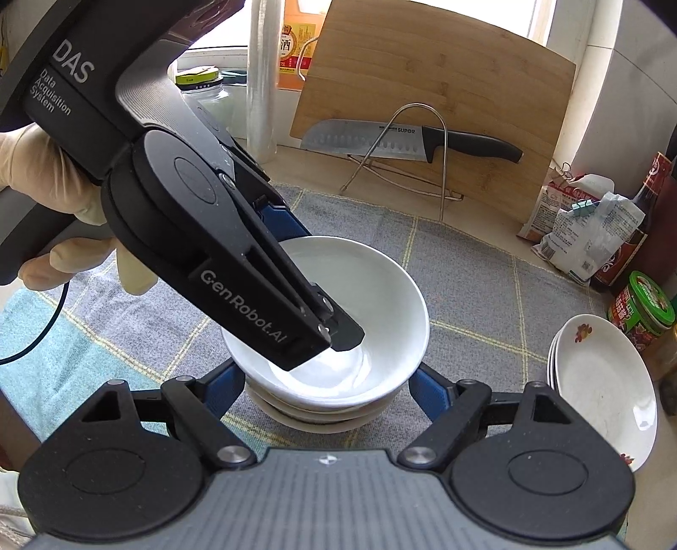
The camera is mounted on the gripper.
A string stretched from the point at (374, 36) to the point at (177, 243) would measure 43.4 centimetres.
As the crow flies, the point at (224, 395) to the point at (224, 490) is 7.4 centimetres.
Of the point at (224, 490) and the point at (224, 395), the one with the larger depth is the point at (224, 395).
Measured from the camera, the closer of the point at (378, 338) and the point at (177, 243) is the point at (177, 243).
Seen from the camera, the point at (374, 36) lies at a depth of 32.4 centimetres.
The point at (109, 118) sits 5.8 centimetres from the camera.
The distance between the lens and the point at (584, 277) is 34.3 centimetres.
